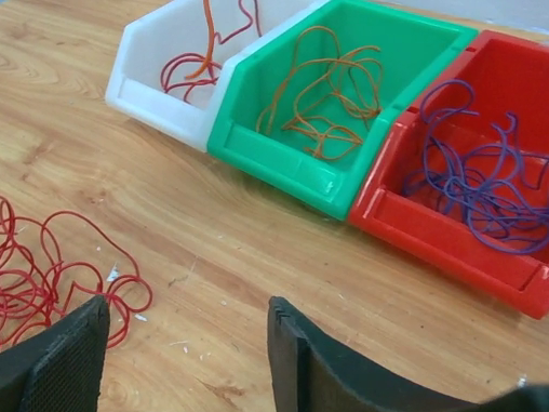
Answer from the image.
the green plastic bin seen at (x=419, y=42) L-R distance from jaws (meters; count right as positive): 0.172
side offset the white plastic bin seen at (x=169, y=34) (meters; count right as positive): -0.030
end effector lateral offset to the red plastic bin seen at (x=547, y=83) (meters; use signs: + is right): 0.244
